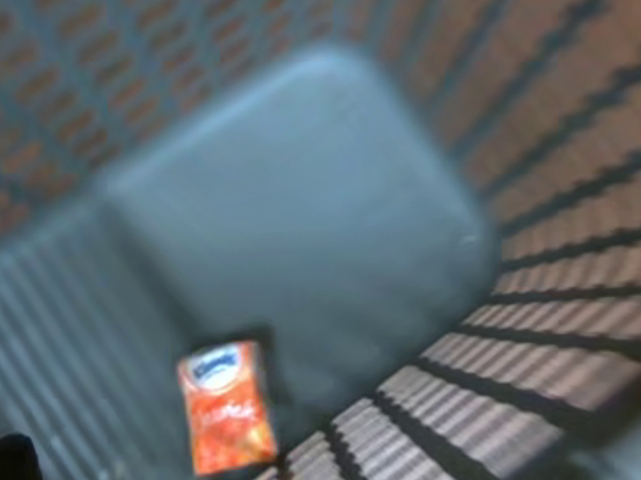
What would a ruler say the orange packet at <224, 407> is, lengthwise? 3.0 inches
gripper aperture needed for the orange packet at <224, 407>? 1.9 inches
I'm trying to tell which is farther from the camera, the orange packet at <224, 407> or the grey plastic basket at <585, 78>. the orange packet
